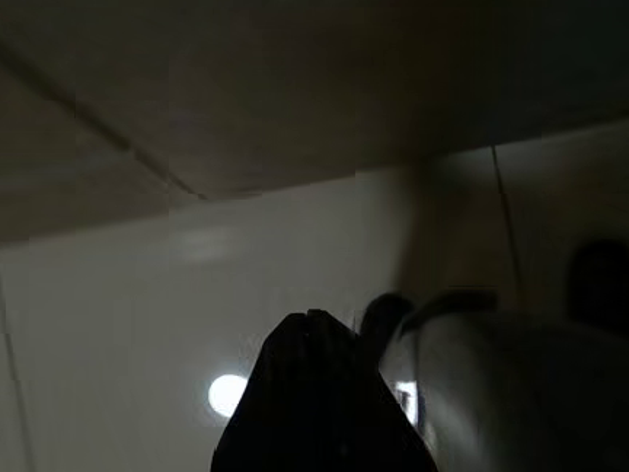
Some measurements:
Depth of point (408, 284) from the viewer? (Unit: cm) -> About 63.7 cm.
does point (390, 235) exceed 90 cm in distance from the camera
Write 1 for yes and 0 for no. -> 0
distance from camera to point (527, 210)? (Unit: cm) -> About 63.9 cm.
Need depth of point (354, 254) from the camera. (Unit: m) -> About 0.641 m.
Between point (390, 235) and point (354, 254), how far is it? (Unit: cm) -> About 4.4 cm.
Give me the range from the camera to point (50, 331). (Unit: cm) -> About 67.4 cm.
